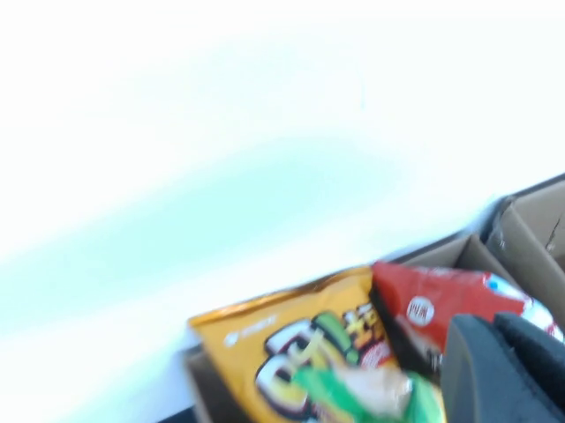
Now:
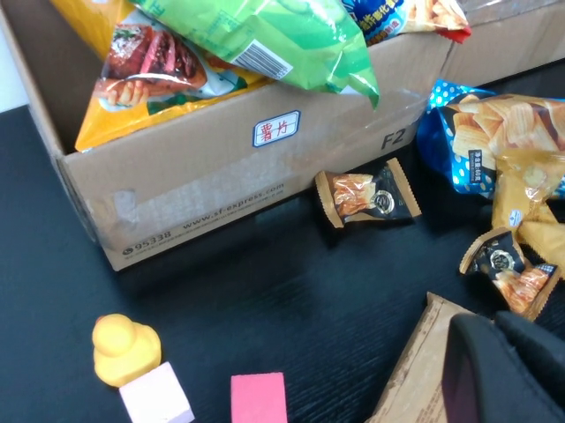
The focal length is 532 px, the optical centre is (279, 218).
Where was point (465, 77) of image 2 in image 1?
out of view
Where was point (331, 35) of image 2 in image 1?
out of view
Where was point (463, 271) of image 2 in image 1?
out of view
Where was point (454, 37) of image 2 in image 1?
out of view
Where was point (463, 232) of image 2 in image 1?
out of view
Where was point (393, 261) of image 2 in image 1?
out of view
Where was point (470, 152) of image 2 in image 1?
out of view
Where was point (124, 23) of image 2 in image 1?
out of view
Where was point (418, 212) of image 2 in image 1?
out of view
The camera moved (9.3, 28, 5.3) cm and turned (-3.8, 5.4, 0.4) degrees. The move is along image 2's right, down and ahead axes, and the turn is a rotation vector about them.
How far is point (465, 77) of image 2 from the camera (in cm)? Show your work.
Match in image 1: out of view, so can't triangulate
Depth by eye ≈ 53.3 cm
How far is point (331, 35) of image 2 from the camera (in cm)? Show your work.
Match in image 1: out of view, so can't triangulate
Depth by eye ≈ 30.7 cm
